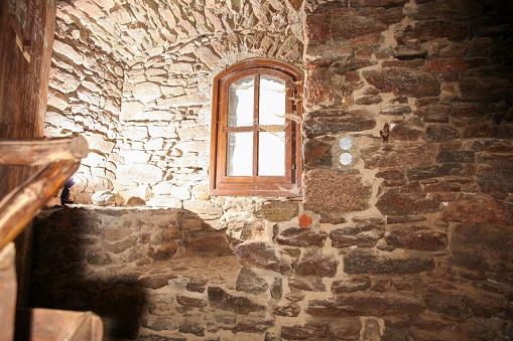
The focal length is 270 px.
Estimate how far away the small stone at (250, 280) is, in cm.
186.9
